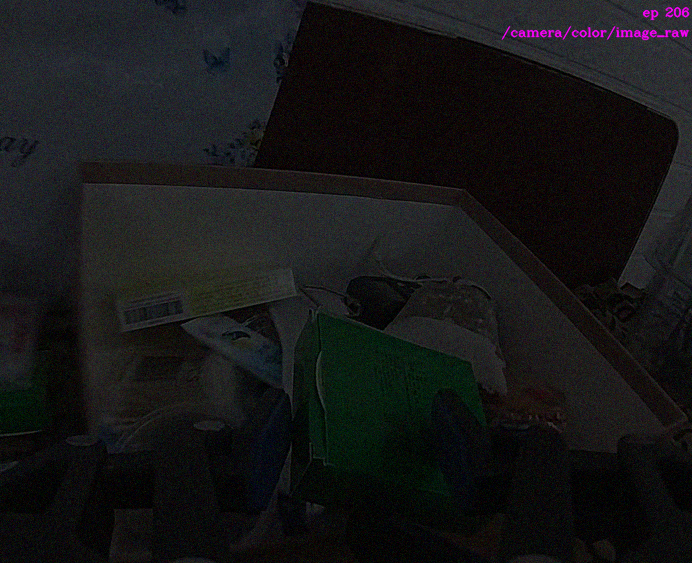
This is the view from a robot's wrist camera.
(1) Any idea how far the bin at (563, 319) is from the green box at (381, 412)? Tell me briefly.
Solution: 26.5 cm or so.
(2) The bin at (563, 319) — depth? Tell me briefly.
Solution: 37.2 cm or so.
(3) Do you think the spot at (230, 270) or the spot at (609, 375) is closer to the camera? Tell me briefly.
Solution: The spot at (609, 375), I think.
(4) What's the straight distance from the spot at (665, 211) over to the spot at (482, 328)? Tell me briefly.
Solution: My estimate is 55.7 cm.
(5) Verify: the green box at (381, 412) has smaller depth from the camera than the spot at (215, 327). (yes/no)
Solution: yes
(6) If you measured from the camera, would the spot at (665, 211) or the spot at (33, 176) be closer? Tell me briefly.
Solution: the spot at (33, 176)
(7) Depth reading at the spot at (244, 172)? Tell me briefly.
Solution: Somewhere near 38.0 cm.
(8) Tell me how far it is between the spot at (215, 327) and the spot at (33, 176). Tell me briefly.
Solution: Estimated: 15.7 cm.
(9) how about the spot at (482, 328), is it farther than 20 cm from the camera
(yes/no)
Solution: yes
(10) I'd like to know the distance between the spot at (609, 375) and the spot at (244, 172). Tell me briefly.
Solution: Roughly 27.1 cm.
